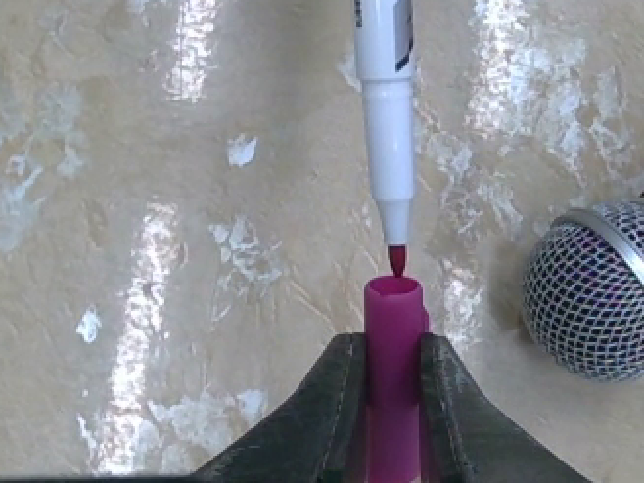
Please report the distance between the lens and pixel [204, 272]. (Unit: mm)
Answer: 239mm
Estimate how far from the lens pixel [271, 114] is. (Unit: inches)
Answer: 9.5in
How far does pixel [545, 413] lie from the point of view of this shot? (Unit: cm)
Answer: 23.4cm
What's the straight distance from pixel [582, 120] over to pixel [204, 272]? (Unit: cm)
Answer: 12.8cm
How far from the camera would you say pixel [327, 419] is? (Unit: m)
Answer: 0.099m
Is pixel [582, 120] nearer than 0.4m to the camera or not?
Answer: Yes
